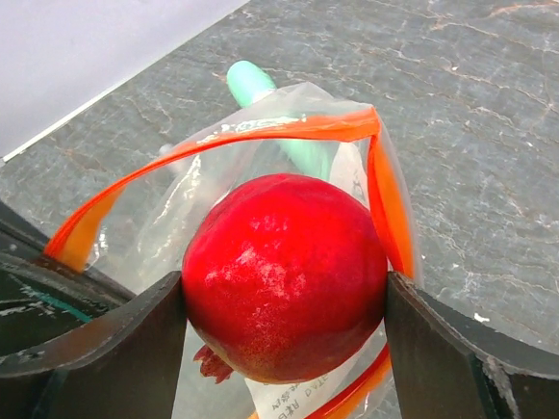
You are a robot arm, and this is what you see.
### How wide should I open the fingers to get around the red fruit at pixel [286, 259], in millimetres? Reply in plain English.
To grasp the red fruit at pixel [286, 259], the gripper must open about 65 mm.

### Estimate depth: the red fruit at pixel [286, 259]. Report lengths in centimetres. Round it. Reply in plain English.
Seen from the camera, the red fruit at pixel [286, 259] lies at a depth of 12 cm.

